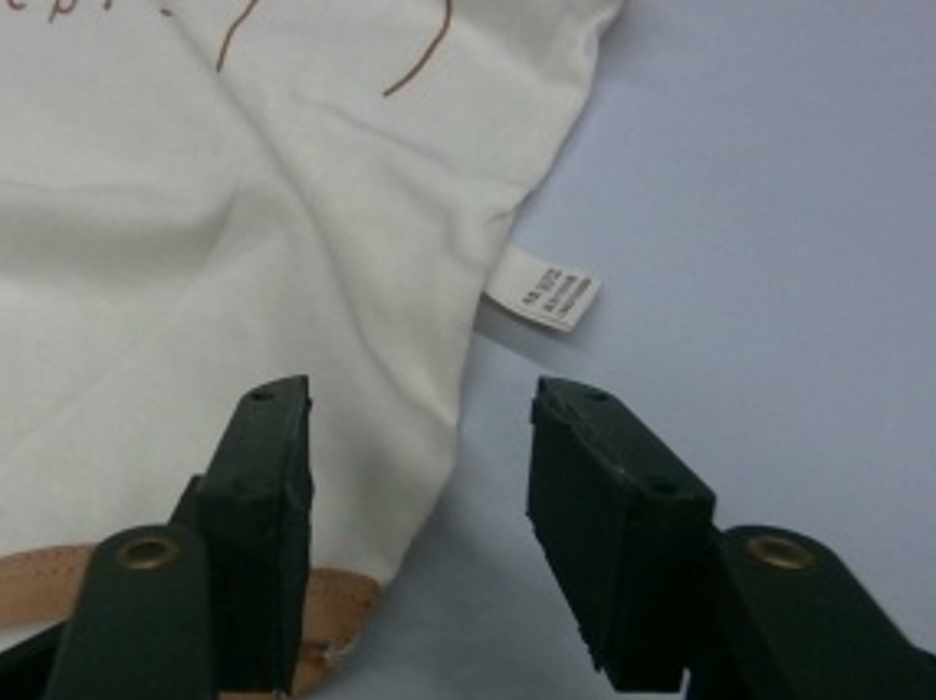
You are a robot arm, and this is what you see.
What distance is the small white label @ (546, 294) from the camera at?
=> approx. 14.8 cm
